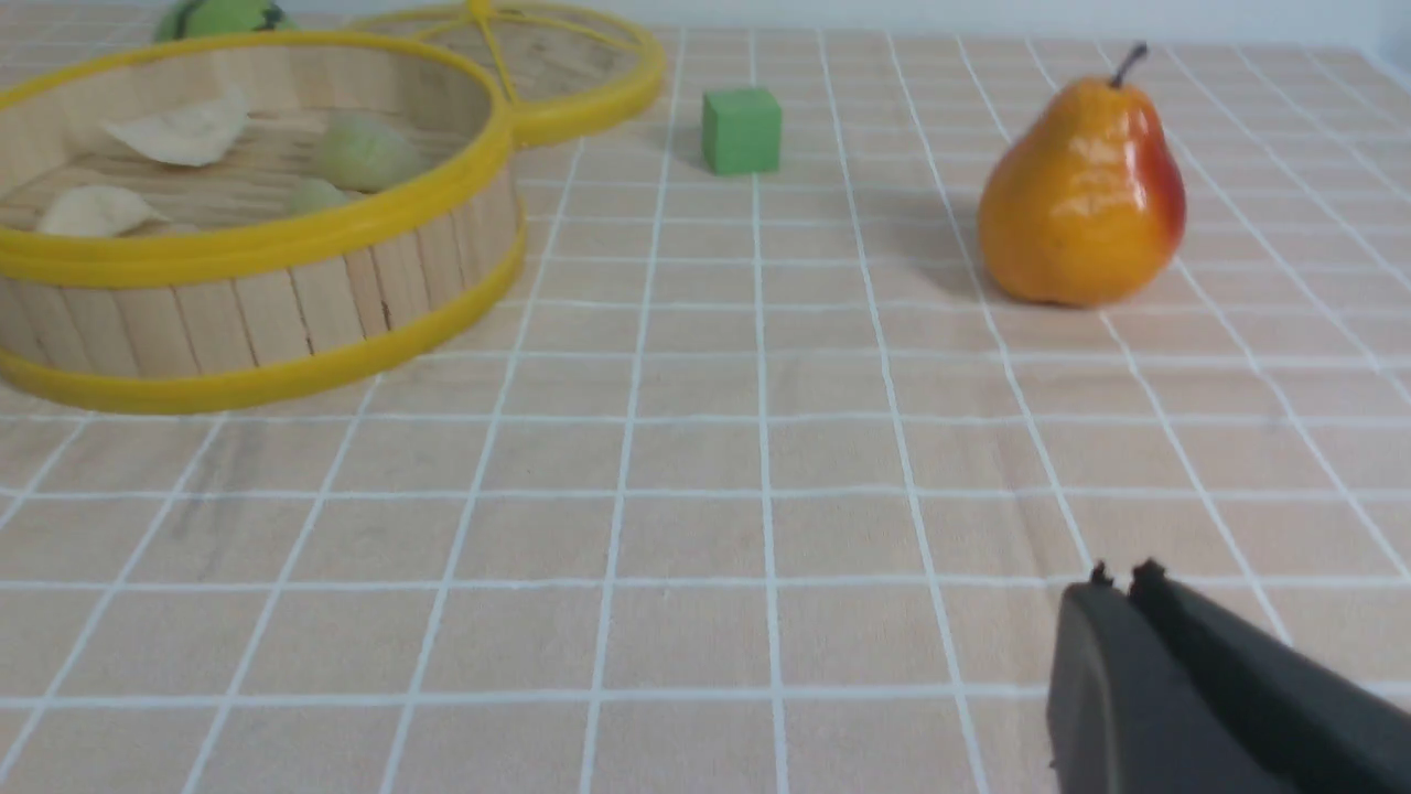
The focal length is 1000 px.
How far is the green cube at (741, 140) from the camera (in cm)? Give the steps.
Physical span ≈ 4.4 cm
Edge pixels: (741, 89), (741, 173)
Span in the image = 173 - 89 = 84 px
Depth = focal length · physical span / span in the image = 1000 · 4.4 / 84 = 52.4 cm
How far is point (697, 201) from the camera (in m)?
0.50
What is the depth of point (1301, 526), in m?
0.32
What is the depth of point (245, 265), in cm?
33.4
